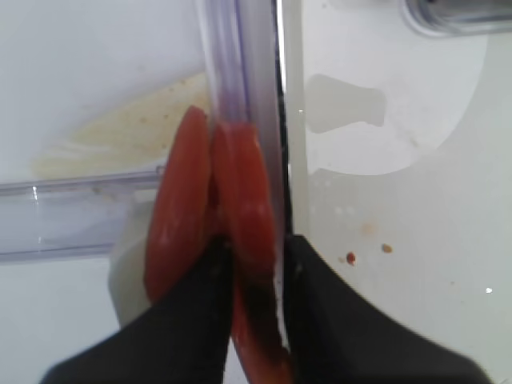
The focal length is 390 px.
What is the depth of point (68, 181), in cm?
15.1
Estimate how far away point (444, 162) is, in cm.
14.9
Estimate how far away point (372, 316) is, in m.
0.073
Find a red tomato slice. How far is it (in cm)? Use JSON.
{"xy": [177, 236], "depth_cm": 9.7}
